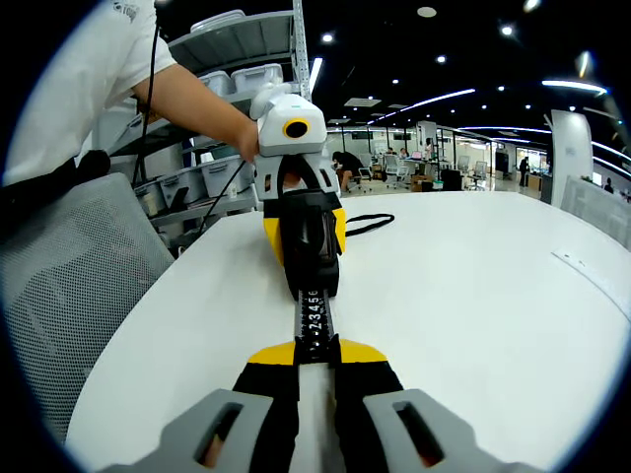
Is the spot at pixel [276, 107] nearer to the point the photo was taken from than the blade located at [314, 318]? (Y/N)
N.
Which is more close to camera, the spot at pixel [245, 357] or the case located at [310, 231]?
The spot at pixel [245, 357].
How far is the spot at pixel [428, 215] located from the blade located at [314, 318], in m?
About 0.324 m.
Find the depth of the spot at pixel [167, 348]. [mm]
About 119 mm.
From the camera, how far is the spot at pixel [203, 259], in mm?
About 271 mm.
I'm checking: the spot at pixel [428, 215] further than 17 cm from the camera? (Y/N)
Y.
